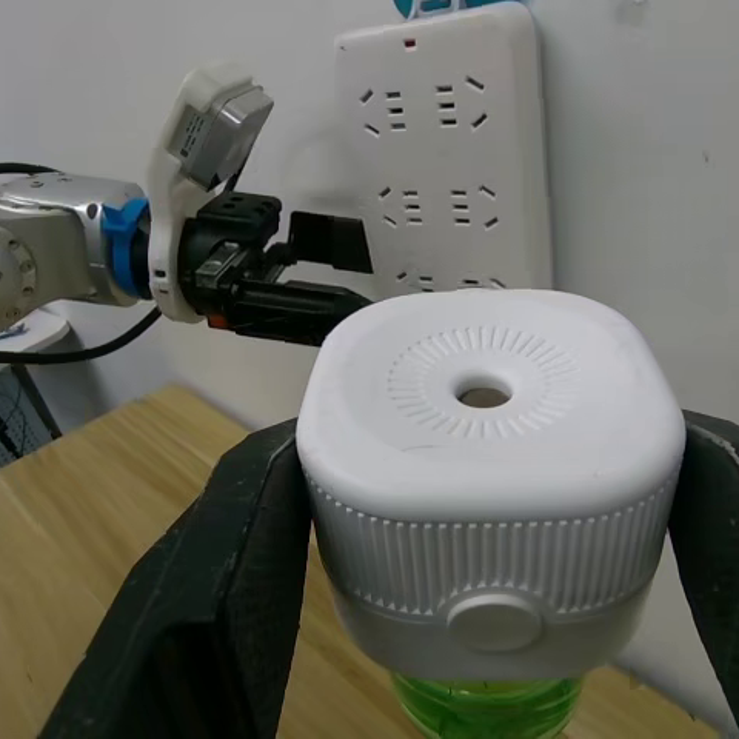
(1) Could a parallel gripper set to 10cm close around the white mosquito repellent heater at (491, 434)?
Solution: yes
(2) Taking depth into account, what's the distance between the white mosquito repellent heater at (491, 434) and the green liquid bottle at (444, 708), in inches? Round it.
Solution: approx. 2in
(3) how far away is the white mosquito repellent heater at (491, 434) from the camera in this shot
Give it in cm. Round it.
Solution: approx. 8cm
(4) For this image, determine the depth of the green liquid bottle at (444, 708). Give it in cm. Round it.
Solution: approx. 10cm
